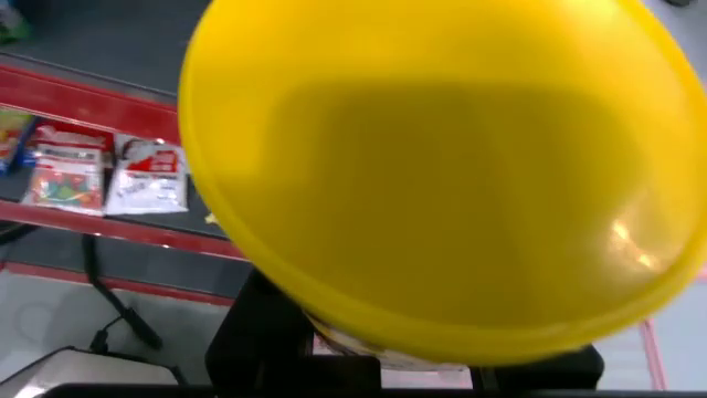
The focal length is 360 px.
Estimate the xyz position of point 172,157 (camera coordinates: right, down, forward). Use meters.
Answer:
(-0.340, -0.081, 0.688)

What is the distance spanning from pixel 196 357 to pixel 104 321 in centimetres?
26.8

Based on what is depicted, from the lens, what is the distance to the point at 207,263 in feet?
3.45

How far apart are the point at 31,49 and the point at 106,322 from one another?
937 mm

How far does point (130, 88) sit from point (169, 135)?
0.05 meters

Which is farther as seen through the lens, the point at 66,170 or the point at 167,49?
the point at 66,170

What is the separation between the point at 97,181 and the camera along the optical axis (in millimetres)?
661

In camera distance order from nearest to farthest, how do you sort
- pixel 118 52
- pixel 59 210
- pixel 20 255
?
1. pixel 118 52
2. pixel 59 210
3. pixel 20 255

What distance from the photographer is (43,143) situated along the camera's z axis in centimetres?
65.6

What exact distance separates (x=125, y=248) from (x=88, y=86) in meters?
0.86

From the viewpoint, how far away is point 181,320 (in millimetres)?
1075

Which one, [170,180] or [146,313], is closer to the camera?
[170,180]

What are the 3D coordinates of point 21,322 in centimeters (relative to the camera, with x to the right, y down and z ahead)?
(-87.2, 32.2, 96.5)

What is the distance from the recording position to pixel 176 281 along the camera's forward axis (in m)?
1.02

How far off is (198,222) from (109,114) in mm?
397

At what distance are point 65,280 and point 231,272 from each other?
16.72 inches

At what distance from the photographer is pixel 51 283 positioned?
0.99m

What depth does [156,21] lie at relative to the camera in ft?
1.16

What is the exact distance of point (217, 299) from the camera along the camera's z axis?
3.385 ft

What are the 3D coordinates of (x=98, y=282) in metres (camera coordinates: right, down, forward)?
(-0.679, 0.221, 0.973)

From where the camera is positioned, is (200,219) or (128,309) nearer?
(200,219)

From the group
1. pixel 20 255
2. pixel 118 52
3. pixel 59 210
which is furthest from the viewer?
pixel 20 255

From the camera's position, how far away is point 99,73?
31.3 centimetres
